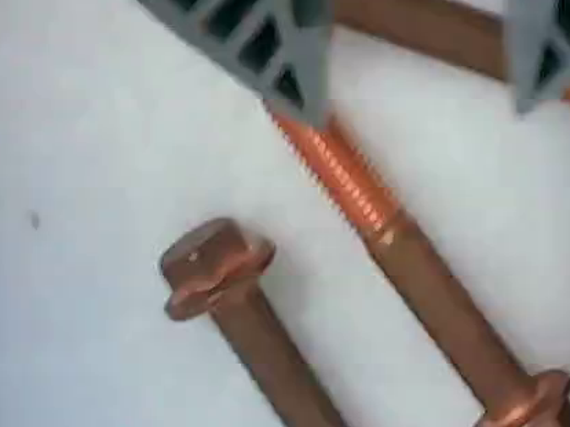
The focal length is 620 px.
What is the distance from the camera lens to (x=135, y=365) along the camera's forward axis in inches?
7.96

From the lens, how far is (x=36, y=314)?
203 millimetres

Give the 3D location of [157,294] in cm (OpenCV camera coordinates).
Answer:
(-4.2, 2.7, 20.6)

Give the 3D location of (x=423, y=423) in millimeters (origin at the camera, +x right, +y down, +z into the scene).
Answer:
(45, 68, 203)

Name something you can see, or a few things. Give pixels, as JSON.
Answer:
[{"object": "long bolt", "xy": [434, 300]}]

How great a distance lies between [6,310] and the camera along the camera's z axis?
0.20m

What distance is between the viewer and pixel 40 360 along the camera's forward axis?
0.659 feet

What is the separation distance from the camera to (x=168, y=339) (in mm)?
204

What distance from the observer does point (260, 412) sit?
0.664 feet

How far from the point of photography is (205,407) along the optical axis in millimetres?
202

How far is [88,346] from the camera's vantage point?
20.3 centimetres
